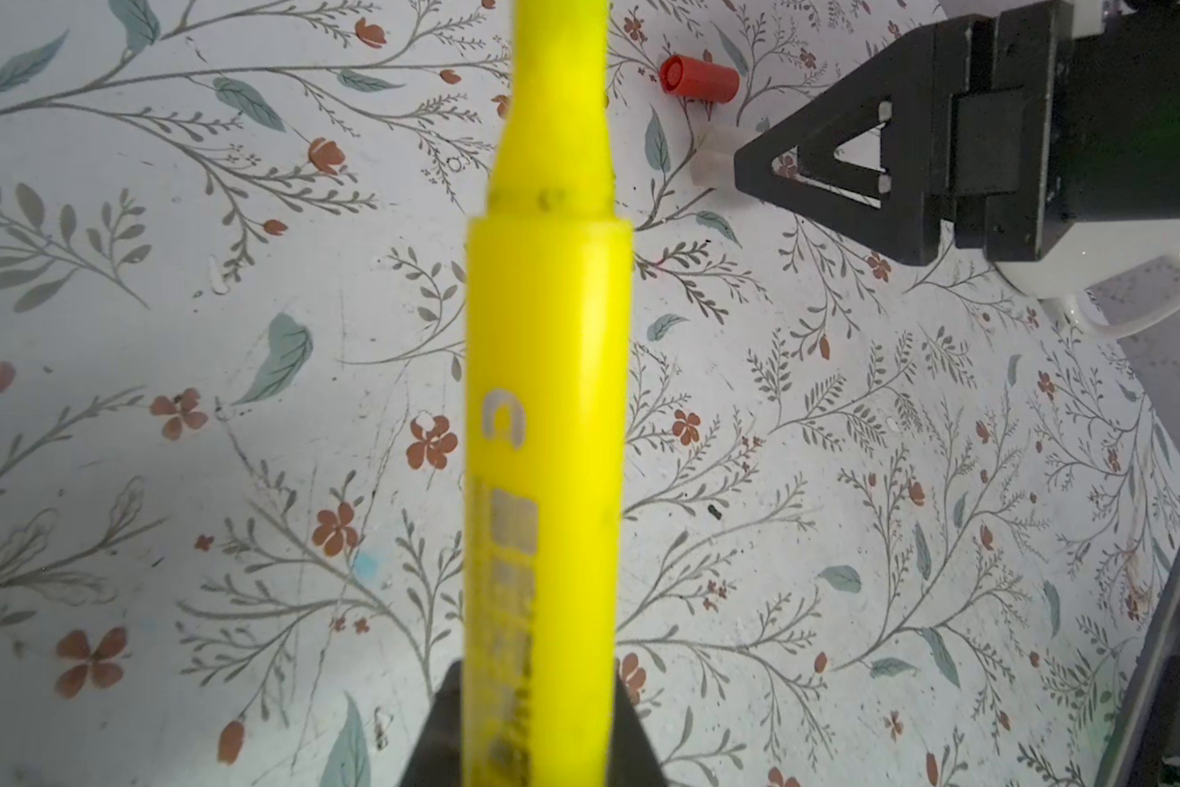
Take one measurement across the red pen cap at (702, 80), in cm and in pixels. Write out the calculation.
Actual size ≈ 4.1 cm
Endpoints: (659, 71), (738, 88)
Size in pixels = sqrt((738 - 659)^2 + (88 - 71)^2) = 81 px
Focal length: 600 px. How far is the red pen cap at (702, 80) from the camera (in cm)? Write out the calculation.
Distance = focal length * actual size / size in pixels = 600 * 4.1 / 81 = 30.4 cm
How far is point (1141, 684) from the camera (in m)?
0.342
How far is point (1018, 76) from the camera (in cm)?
16.4
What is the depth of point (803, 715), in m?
0.225
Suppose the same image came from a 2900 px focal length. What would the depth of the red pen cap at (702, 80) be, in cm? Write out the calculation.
Distance = focal length * actual size / size in pixels = 2900 * 4.1 / 81 = 146.8 cm
